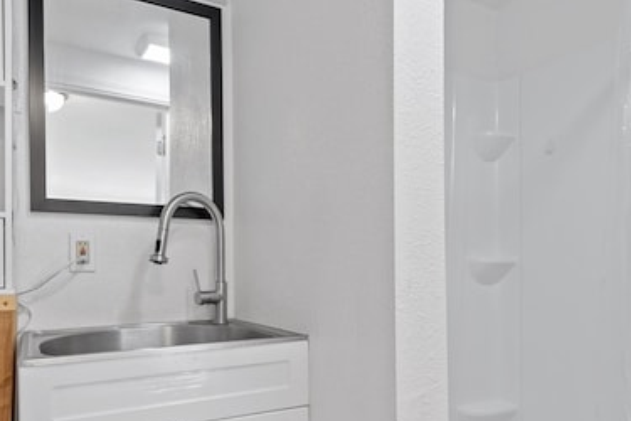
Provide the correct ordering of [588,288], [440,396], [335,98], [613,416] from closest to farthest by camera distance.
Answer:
[440,396] → [335,98] → [613,416] → [588,288]

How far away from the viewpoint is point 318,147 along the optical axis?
4.16 ft

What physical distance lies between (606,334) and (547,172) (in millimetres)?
704

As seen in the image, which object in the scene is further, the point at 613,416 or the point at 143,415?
the point at 613,416

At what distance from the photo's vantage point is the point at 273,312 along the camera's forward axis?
4.75 ft

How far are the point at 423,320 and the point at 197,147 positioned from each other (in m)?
1.04

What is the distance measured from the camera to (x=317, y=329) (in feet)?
4.08

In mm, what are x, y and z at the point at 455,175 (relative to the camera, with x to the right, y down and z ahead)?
(599, -141, 2197)

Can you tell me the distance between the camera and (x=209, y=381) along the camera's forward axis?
111 centimetres

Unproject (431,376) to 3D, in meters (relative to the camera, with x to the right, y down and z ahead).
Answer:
(0.24, 0.34, 1.02)

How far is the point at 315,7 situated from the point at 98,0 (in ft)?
2.44

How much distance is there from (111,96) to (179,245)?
0.49m

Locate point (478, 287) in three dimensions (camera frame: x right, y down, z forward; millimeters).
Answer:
(727, 344, 2229)

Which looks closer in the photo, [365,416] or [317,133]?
[365,416]

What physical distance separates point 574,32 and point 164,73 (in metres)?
1.63

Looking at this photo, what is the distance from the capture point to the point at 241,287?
166 centimetres

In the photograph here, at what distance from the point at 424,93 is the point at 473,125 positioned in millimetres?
1338

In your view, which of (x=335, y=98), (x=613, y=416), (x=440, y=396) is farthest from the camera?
(x=613, y=416)

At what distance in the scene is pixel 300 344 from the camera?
1246 mm

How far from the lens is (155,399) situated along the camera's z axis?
105cm

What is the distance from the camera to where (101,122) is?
1.60 m

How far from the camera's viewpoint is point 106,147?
160 centimetres

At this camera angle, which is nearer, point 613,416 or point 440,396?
point 440,396
